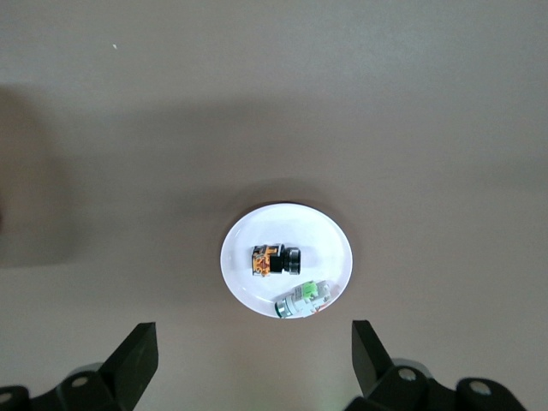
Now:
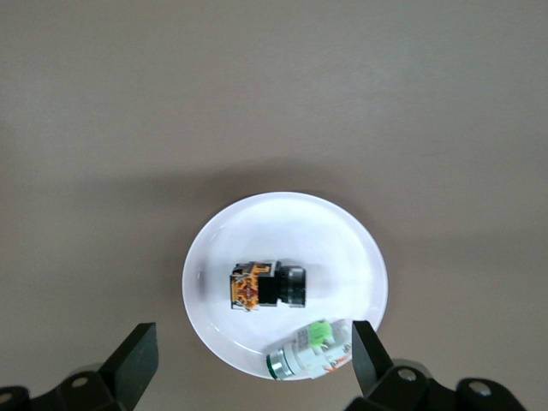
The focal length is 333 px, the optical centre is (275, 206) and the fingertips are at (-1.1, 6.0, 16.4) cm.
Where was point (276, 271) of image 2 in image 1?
[281, 252]
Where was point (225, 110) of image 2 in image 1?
[248, 147]
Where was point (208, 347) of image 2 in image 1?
[237, 298]
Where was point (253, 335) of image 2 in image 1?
[266, 290]
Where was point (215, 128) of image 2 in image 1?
[240, 158]
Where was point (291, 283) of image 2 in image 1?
[291, 259]
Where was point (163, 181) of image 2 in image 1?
[205, 193]
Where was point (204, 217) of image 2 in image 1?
[233, 216]
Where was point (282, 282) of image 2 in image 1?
[285, 259]
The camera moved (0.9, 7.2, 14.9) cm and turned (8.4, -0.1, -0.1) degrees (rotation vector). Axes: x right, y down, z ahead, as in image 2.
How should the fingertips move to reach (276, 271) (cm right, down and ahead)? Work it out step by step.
Same point in image 1: (281, 252)
Lens distortion: small
Without the rotation = (281, 252) rotated by (-8.4, 0.1, 0.1) degrees = (282, 303)
Disparity in y = 303 - 271 = 32 px
Pixels from centre = 303 - 206 = 97 px
Depth = (focal length * move down - pixels from centre * move ahead) / disparity = (333 * 7.2 - 97 * 14.9) / 32 = (2397.6 - 1445.3) / 32 = 952.3 / 32 = 29.8 cm
Right of the camera = (x - centre x) * depth / focal length = (276 - 275) * 29.8 / 333 = 0.1 cm
Down from the camera = (y - centre y) * depth / focal length = (271 - 206) * 29.8 / 333 = 5.8 cm
Offset = (right, down, depth) - fingertips = (0.1, 5.8, 29.8) - (-1.1, 6.0, 16.4) = (1.2, -0.2, 13.4) cm
Would the fingertips close on that exact spot? no
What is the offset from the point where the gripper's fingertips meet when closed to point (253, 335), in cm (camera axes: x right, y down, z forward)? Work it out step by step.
Same point in image 1: (266, 290)
Lens distortion: small
Without the rotation = (266, 290) rotated by (-8.4, 0.1, 0.1) degrees = (266, 344)
Disparity in x = 266 - 253 = 13 px
Pixels from centre = 266 - 275 = -9 px
Depth = (focal length * move right - pixels from centre * move ahead) / disparity = (333 * 0.9 - (-9) * 14.9) / 13 = (299.7 - (-134.1)) / 13 = 433.8 / 13 = 33.4 cm
Right of the camera = (x - centre x) * depth / focal length = (253 - 275) * 33.4 / 333 = -2.2 cm
Down from the camera = (y - centre y) * depth / focal length = (335 - 206) * 33.4 / 333 = 12.9 cm
Offset = (right, down, depth) - fingertips = (-2.2, 12.9, 33.4) - (-1.1, 6.0, 16.4) = (-1.1, 6.9, 17.0) cm
Would the fingertips close on that exact spot? no
